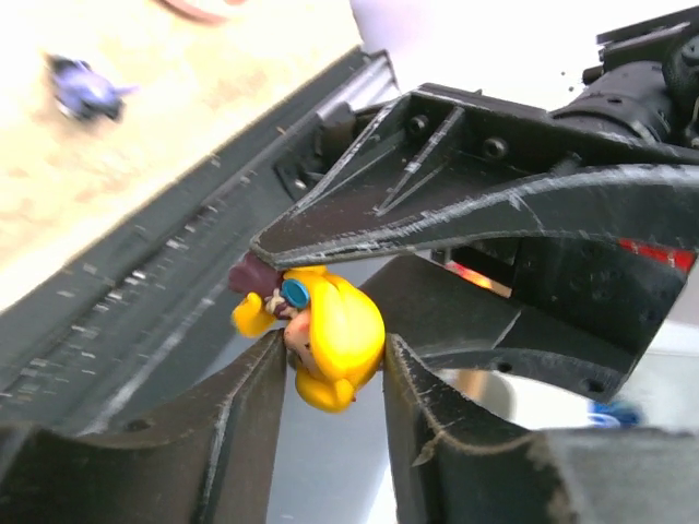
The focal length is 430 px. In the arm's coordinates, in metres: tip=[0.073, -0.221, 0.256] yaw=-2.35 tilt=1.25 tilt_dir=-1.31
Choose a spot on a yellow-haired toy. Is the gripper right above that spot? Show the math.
Yellow-haired toy: at (335, 332)
Spot straight below the gripper: (28, 324)
Error right in the image ≈ -0.020 m, after correcting for the viewing angle (in raw pixels, the point is right of the landing spot)
Error up in the image ≈ 0.003 m
Image right, in the arm's axes = (cos(yaw), sin(yaw)) = (cos(-2.35), sin(-2.35)) = (-0.703, -0.711)
Image up, in the arm's axes = (-sin(yaw), cos(yaw)) = (0.711, -0.703)
Move = error right × image right + error up × image up = -0.020 × (-0.703, -0.711) + 0.003 × (0.711, -0.703) = (0.016, 0.012) m
Target = tip + move = (0.073, -0.221) + (0.016, 0.012) = (0.089, -0.209) m
Distance to move = √(0.016² + 0.012²) = 0.02000 m
Lined up (within 0.02 m)? 0.02000 ≥ 0.02, so no
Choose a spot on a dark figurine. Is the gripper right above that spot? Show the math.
Dark figurine: at (85, 97)
Spot straight below the gripper: (28, 324)
Error right in the image ≈ 0.007 m
Error up in the image ≈ 0.153 m
Image right, in the arm's axes = (cos(yaw), sin(yaw)) = (cos(-2.35), sin(-2.35)) = (-0.703, -0.711)
Image up, in the arm's axes = (-sin(yaw), cos(yaw)) = (0.711, -0.703)
Move = error right × image right + error up × image up = 0.007 × (-0.703, -0.711) + 0.153 × (0.711, -0.703) = (0.104, -0.113) m
Target = tip + move = (0.073, -0.221) + (0.104, -0.113) = (0.177, -0.334) m
Distance to move = √(0.104² + (-0.113)²) = 0.154 m
Lined up (within 0.02 m)? 0.154 ≥ 0.02, so no
